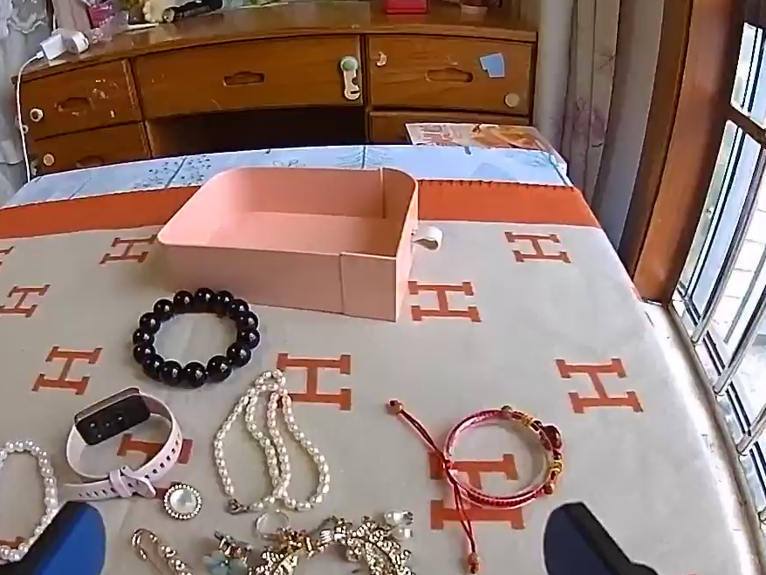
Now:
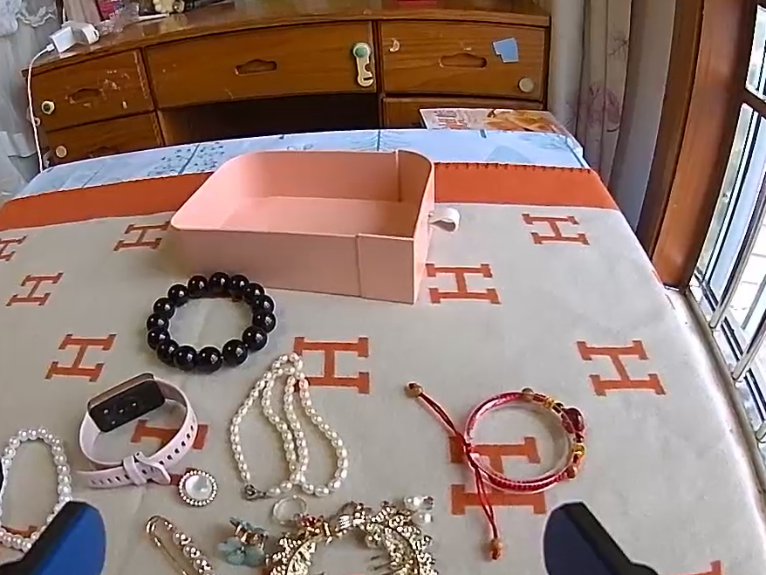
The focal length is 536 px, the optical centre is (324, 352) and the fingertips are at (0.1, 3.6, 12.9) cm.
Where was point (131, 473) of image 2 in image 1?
[117, 486]
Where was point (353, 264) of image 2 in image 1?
[336, 282]
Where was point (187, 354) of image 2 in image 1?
[172, 369]
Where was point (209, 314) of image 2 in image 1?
[194, 329]
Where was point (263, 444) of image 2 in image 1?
[246, 459]
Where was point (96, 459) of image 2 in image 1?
[82, 472]
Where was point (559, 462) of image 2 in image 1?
[536, 479]
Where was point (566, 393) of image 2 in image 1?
[545, 410]
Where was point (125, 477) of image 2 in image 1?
[111, 490]
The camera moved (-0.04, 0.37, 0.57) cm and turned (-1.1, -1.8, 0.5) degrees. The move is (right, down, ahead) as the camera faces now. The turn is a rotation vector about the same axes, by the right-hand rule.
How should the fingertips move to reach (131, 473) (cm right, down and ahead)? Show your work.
Match in image 1: (117, 486)
Lens distortion: too large to triangulate
Depth by eye: about 25.3 cm
Right of the camera: about -9.8 cm
Down from the camera: about 6.1 cm
From the fingertips = (right, down, depth) - fingertips = (-9.8, 6.1, 25.3) - (0.1, 3.6, 12.9) = (-9.9, 2.5, 12.4) cm
Would the fingertips close on that exact spot? no
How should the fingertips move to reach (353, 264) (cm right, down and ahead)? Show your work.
Match in image 1: (336, 282)
Lens distortion: small
With the camera's turn undone = (336, 282) rotated by (1.1, 1.8, -0.5) degrees = (352, 271)
Shift in y = 271 - 264 = 7 px, too small to triangulate
Depth by eye: about 33.4 cm
Right of the camera = (x - centre x) * depth / focal length = (353 - 324) * 33.4 / 536 = 1.8 cm
Down from the camera = (y - centre y) * depth / focal length = (264 - 352) * 33.4 / 536 = -5.5 cm
From the fingertips = (right, down, depth) - fingertips = (1.8, -5.5, 33.4) - (0.1, 3.6, 12.9) = (1.7, -9.1, 20.5) cm
Would the fingertips close on that exact spot? no
